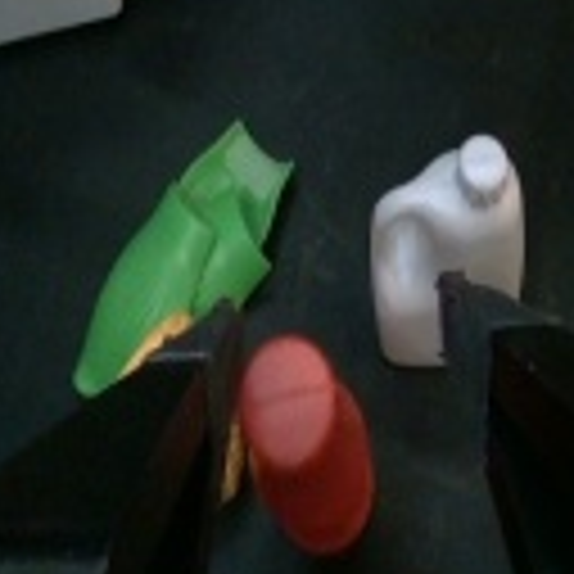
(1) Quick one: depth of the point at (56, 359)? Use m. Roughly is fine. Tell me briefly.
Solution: The point at (56, 359) appears at a camera distance of 0.26 metres.
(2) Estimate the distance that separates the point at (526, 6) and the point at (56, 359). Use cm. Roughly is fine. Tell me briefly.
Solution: Taking depth into account, the point at (526, 6) and the point at (56, 359) are 20 centimetres apart.
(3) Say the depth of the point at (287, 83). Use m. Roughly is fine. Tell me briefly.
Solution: In this image, the depth of the point at (287, 83) is roughly 0.27 metres.
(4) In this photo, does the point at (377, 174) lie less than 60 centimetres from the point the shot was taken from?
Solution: Yep.
